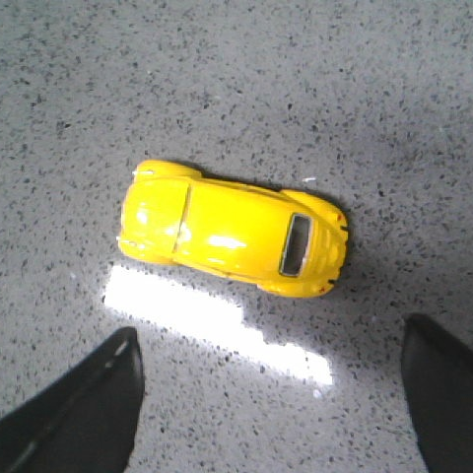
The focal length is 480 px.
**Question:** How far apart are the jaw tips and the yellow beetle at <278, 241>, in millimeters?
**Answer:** About 86 millimeters.

